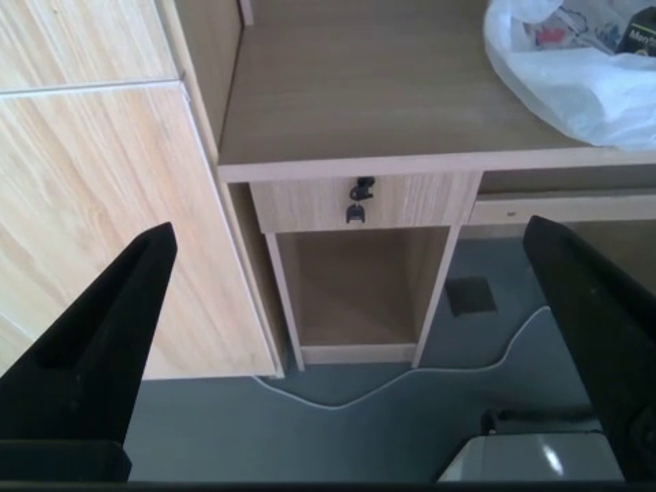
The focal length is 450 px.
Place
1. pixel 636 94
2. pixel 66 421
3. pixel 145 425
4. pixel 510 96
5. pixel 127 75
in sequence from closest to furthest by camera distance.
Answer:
pixel 66 421 < pixel 127 75 < pixel 636 94 < pixel 510 96 < pixel 145 425

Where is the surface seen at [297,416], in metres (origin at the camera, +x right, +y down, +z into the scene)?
(-0.074, 0.391, 1.014)

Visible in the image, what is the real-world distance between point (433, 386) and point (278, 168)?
74.6 cm

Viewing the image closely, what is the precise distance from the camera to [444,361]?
1096 millimetres

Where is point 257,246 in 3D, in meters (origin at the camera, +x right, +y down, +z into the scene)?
(-0.116, 0.002, 0.715)

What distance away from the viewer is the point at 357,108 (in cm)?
57.7

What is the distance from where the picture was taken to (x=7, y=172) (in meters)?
0.508

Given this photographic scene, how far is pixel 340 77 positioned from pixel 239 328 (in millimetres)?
467

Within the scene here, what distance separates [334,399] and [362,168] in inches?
26.81

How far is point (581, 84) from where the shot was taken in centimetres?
48.8

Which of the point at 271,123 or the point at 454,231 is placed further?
the point at 454,231

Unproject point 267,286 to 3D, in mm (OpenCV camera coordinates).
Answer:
(-112, 73, 798)

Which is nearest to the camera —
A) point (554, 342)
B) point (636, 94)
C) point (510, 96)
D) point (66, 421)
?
point (66, 421)

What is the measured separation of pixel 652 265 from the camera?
0.956 meters

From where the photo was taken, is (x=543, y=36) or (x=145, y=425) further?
(x=145, y=425)

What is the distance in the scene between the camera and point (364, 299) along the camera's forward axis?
1050mm

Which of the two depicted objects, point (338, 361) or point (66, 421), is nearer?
point (66, 421)

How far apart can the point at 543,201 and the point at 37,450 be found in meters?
0.641

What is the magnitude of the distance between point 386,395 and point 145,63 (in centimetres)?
87.1

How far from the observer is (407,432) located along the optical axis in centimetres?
99.3

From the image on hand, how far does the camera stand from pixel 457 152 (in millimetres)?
522

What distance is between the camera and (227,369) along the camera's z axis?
0.953 metres

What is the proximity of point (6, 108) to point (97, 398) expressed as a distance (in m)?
0.491
